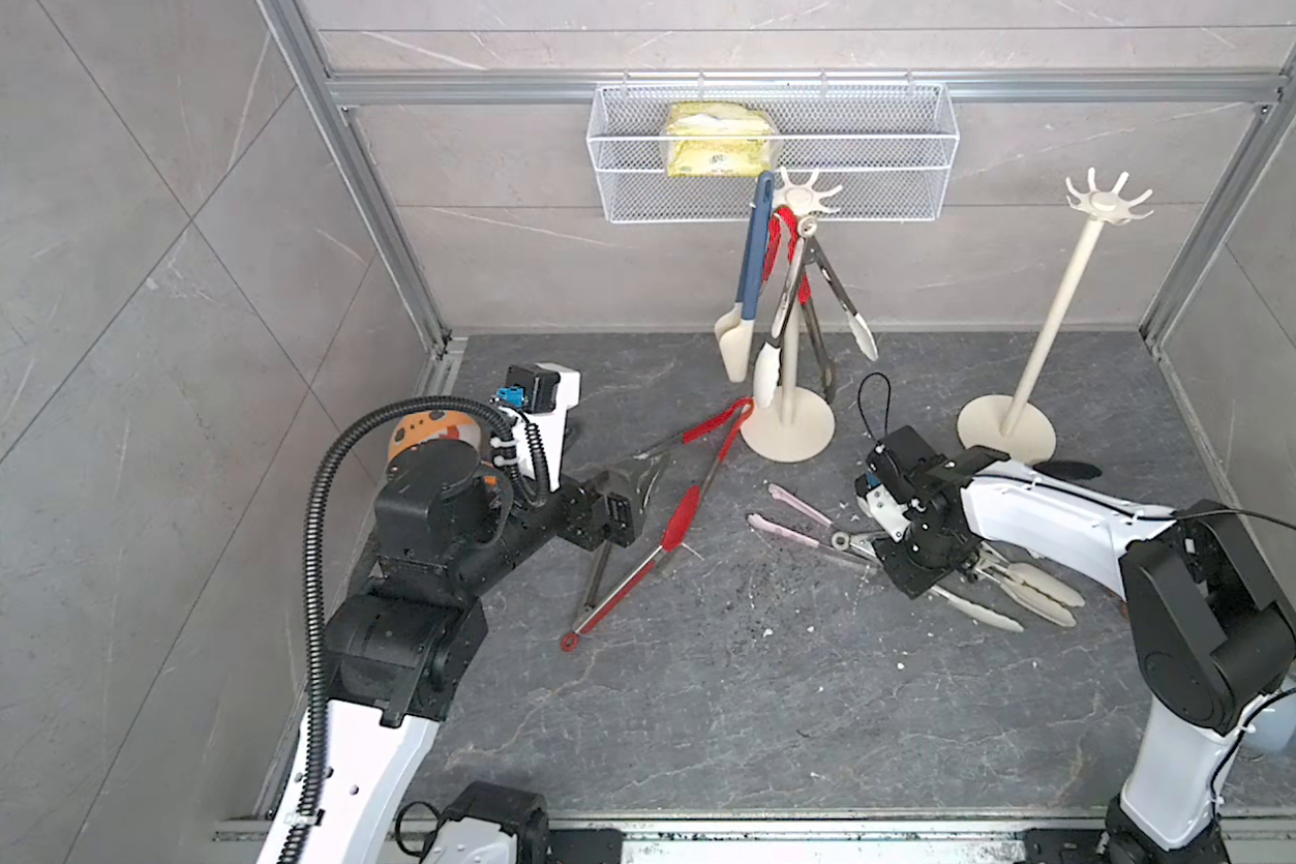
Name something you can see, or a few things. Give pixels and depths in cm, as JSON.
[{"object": "yellow packet in basket", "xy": [706, 139], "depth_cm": 88.8}, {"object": "white wire mesh basket", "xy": [699, 151], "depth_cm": 87.5}]
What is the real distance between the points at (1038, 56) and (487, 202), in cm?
76.3
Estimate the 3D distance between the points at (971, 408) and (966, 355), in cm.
11.5
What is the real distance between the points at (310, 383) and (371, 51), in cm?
41.3
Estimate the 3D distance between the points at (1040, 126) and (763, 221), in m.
0.466
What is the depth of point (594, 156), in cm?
88.4
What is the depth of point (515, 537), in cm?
54.6
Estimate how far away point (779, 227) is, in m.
0.809
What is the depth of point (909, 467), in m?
0.769
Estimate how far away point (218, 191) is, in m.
0.777
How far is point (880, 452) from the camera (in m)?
0.787
